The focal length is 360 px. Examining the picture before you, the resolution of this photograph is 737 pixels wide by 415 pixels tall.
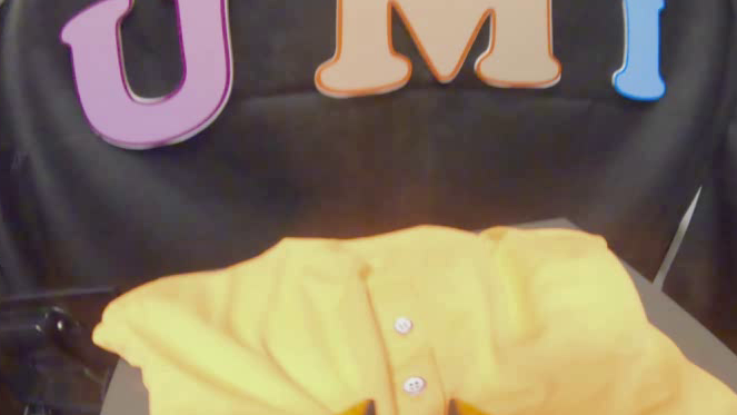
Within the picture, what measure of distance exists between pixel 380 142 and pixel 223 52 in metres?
0.254

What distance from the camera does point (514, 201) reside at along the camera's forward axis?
21.96 inches

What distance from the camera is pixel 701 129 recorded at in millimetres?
521

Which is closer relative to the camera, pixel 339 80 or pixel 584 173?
pixel 339 80

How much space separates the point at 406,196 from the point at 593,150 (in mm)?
332

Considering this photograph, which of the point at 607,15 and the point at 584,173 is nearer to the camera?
the point at 607,15

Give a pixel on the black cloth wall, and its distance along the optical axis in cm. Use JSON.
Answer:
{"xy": [410, 171], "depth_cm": 51.2}

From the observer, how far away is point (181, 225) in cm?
52.0

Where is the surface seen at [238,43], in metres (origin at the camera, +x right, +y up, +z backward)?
(-0.167, 0.239, -0.393)

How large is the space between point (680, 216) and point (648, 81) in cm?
42.9

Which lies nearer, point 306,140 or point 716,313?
point 306,140

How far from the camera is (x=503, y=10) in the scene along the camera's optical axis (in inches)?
15.48

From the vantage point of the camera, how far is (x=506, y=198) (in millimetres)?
552

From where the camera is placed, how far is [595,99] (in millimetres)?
480

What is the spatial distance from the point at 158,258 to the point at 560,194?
695mm

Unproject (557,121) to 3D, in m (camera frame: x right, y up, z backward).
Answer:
(0.280, 0.162, -0.494)

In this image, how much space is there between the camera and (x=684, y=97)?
48.1 cm

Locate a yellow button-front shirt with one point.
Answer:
(544, 327)

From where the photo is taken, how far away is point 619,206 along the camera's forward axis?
23.11 inches
